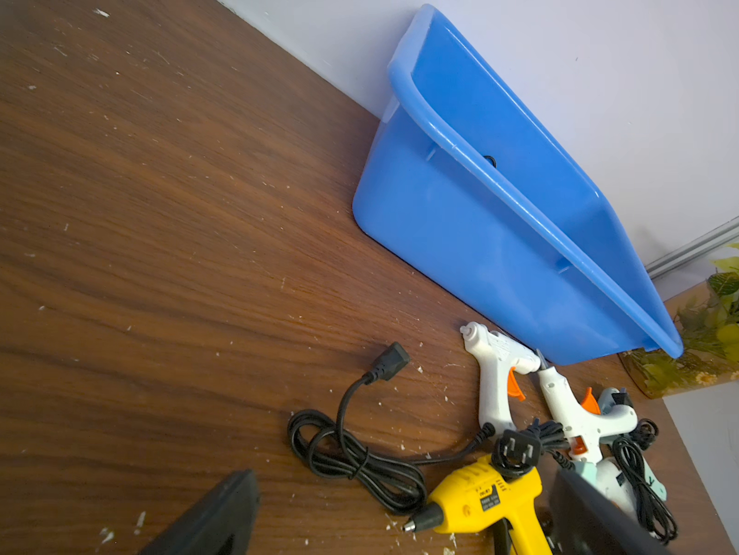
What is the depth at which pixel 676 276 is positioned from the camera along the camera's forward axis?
64.3 cm

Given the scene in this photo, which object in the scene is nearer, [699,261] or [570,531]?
[570,531]

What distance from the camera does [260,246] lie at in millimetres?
244

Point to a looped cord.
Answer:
(362, 462)

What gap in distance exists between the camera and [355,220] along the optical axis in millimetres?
310

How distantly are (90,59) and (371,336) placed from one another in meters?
0.277

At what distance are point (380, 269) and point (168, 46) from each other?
10.34 inches

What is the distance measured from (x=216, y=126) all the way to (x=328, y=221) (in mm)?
116

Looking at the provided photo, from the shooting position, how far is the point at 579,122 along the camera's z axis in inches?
18.71

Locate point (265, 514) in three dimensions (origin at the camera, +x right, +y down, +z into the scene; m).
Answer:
(-0.052, 0.113, 0.157)

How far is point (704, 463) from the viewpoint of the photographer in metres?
0.513

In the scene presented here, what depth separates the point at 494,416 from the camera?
25.0 centimetres

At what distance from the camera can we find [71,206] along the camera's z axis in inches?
7.60

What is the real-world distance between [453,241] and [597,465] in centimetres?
27.3

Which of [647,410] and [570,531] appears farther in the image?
[647,410]

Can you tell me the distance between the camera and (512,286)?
0.300m

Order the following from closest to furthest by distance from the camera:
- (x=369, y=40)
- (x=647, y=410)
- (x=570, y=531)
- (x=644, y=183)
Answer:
1. (x=570, y=531)
2. (x=369, y=40)
3. (x=647, y=410)
4. (x=644, y=183)

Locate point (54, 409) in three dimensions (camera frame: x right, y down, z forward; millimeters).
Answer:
(-135, 53, 144)
